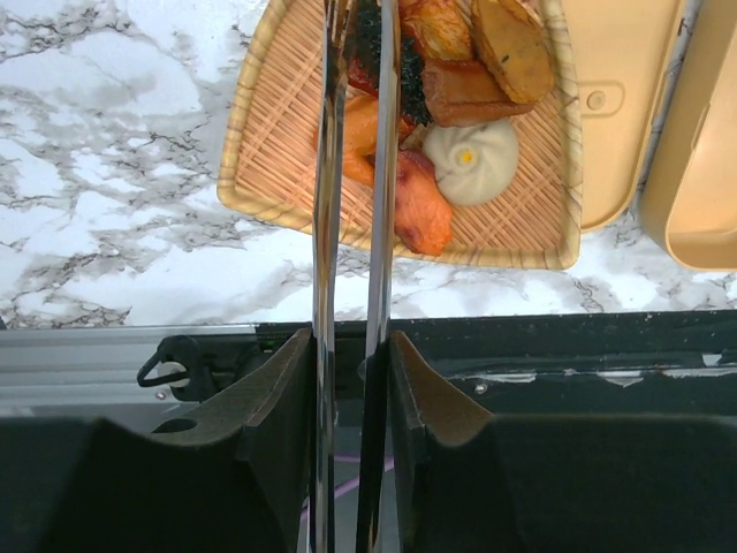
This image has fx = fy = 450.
Input: For the woven tray near x=527, y=229 to end up horizontally centred in the image, which way sideways does it need to move?
Output: Left.
Input: Is the food near x=475, y=158 inside the sphere of radius 7 cm centered on the gripper fingertips? Answer yes or no.
Output: No.
